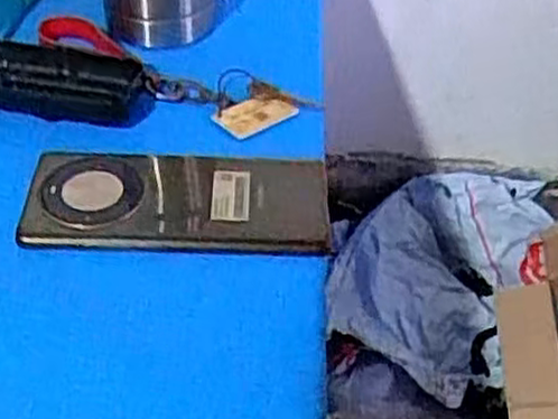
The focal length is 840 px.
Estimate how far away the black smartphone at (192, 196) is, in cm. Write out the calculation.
Edge pixels: (24, 200), (327, 209)
True size across the line of sight ≈ 16.8 cm
Size in the image = sqrt((327 - 24)^2 + (209 - 200)^2) = 303 px
Depth = focal length * true size / size in the image = 840 * 16.8 / 303 = 46.6 cm
